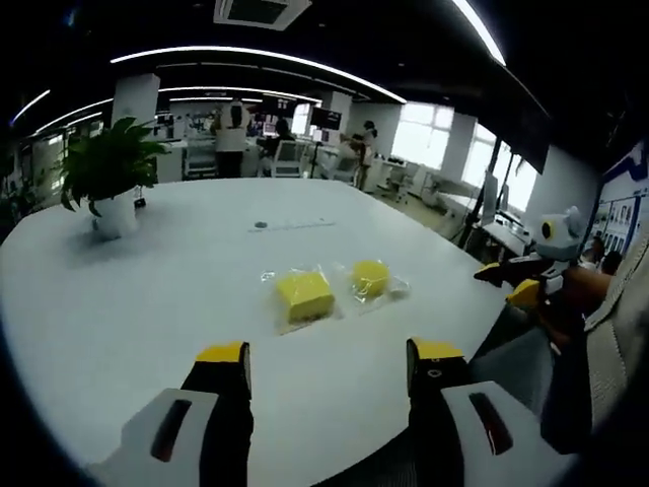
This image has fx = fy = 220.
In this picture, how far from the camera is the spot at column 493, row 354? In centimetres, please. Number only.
26.1
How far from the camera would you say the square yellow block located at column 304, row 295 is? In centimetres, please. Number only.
34.4
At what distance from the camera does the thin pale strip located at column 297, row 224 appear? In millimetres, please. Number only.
670
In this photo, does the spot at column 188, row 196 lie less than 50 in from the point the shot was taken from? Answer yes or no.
yes
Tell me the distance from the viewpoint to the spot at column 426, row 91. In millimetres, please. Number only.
3689
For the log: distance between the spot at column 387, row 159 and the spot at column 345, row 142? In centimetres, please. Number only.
224.3
